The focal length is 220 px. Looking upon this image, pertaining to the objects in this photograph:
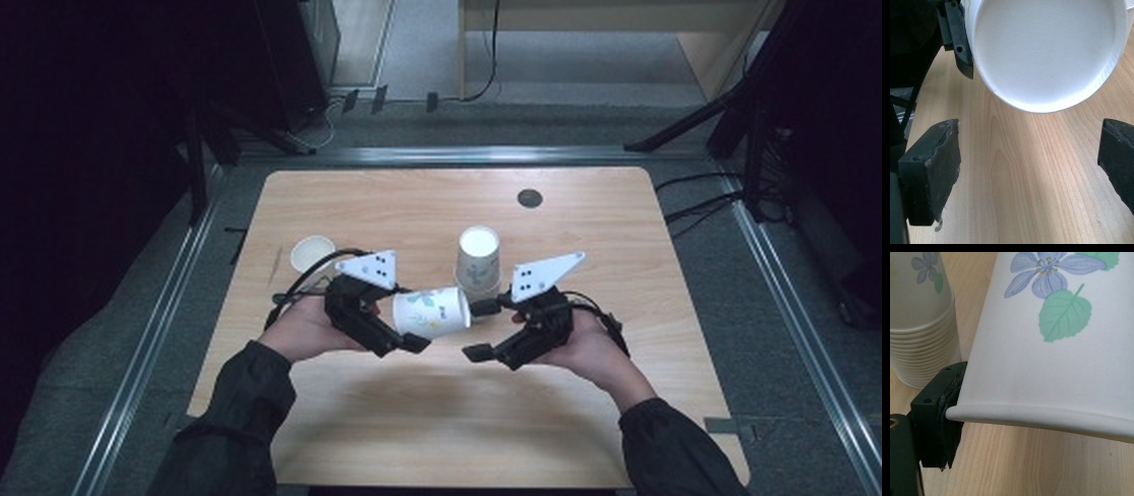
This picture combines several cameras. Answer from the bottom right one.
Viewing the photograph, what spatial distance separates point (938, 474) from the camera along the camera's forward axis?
20.0cm

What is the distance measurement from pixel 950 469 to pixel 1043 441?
0.304ft

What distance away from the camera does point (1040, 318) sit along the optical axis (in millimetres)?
65

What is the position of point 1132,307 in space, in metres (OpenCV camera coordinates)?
(0.037, -0.020, 0.066)

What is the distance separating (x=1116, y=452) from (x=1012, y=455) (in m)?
0.111

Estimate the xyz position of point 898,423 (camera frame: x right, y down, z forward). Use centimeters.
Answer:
(-3.5, 1.5, 7.0)

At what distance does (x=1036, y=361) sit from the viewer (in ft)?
0.201

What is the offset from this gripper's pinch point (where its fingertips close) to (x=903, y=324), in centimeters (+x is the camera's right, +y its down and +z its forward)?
(-8.9, -3.6, 4.4)

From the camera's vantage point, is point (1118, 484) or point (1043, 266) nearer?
point (1043, 266)

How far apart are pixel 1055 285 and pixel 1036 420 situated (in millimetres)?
41

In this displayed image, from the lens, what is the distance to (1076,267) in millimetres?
67

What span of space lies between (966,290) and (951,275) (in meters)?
0.037

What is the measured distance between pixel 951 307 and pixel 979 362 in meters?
0.124

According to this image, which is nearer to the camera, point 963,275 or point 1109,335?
point 1109,335

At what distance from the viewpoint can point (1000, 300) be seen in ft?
0.244

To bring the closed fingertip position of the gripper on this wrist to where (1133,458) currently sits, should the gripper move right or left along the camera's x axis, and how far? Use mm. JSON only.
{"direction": "right", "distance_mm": 115}

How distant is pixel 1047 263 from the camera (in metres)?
0.070

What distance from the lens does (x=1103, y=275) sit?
0.066m

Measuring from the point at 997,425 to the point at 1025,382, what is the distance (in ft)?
0.578

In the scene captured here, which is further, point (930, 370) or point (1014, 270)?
point (930, 370)

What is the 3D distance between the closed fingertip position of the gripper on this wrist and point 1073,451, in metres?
0.146

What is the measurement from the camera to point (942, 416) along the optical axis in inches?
2.94

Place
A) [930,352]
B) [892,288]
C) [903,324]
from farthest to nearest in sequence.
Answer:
[930,352]
[903,324]
[892,288]

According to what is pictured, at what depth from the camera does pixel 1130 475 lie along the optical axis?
21.9cm

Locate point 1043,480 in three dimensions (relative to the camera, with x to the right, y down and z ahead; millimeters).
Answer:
(31, 101, 208)

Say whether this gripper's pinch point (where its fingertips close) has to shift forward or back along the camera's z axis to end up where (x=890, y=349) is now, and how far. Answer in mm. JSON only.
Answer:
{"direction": "forward", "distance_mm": 69}

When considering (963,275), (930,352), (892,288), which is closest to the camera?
(892,288)
